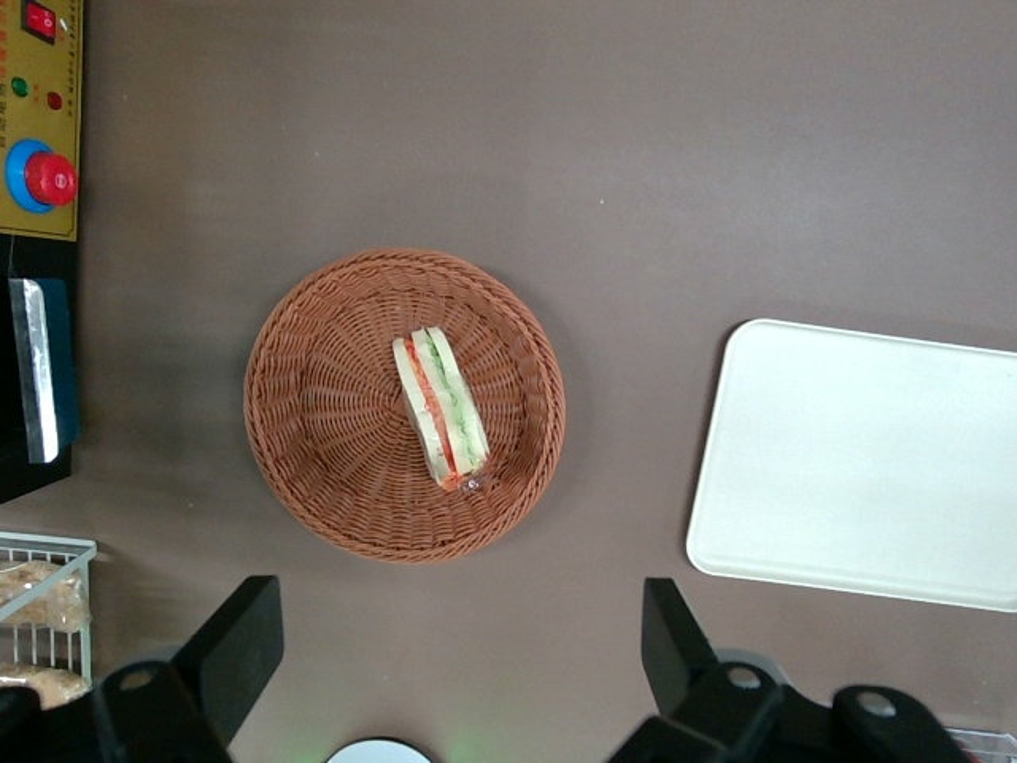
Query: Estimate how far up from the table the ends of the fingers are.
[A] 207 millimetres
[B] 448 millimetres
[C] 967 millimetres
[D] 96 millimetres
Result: B
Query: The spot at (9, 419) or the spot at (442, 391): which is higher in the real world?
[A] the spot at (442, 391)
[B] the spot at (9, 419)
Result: B
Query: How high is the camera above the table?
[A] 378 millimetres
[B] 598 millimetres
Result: B
